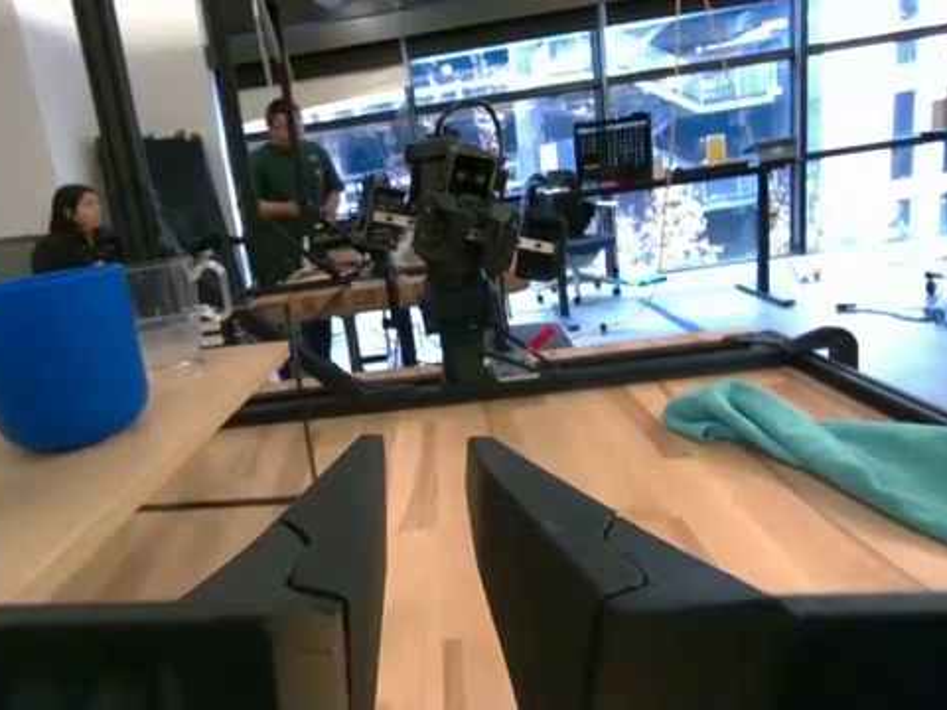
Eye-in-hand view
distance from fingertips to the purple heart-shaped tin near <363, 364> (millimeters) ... purple heart-shaped tin not visible
pixel of the mug ... <50, 355>
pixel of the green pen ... not visible
